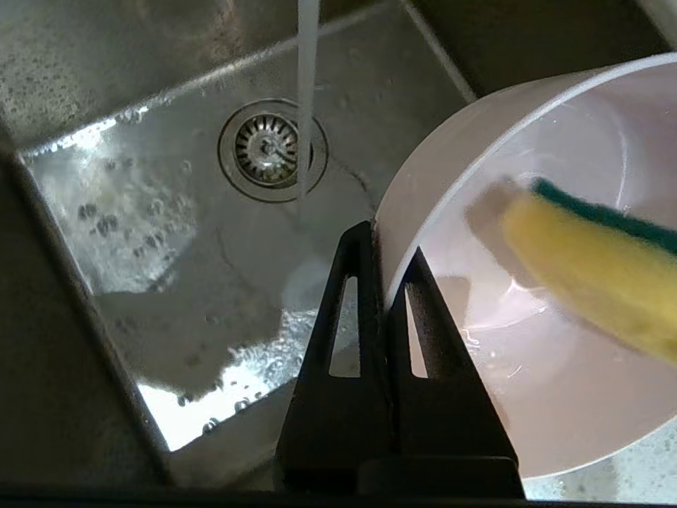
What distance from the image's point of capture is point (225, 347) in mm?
451

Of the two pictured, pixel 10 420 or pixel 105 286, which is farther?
pixel 105 286

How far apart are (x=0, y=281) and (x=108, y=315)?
129 mm

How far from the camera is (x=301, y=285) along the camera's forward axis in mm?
475

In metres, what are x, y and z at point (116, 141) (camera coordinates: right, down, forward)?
(-0.233, -0.118, 0.475)

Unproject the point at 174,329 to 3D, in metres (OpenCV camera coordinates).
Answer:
(-0.162, 0.075, 0.447)

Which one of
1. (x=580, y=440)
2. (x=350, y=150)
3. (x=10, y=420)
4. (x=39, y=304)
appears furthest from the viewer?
(x=350, y=150)

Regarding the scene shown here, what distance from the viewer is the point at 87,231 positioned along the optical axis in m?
0.452

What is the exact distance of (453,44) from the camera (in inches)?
21.11

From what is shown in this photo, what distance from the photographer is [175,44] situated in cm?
43.9

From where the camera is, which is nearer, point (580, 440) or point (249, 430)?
point (580, 440)

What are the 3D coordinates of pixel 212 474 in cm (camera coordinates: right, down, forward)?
(-11.8, 20.7, 42.3)

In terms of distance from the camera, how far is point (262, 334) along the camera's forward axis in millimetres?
459

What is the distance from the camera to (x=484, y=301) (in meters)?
0.206

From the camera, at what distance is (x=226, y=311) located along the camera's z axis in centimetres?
45.9

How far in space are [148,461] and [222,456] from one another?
0.216 ft

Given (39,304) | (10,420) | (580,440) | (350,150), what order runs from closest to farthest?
(580,440)
(10,420)
(39,304)
(350,150)

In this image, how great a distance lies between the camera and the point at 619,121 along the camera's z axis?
0.543ft

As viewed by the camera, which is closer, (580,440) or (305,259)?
(580,440)

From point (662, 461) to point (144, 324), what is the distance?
42.4cm

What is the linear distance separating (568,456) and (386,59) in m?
0.480

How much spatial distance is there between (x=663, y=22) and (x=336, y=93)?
0.305 m

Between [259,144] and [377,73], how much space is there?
0.544ft
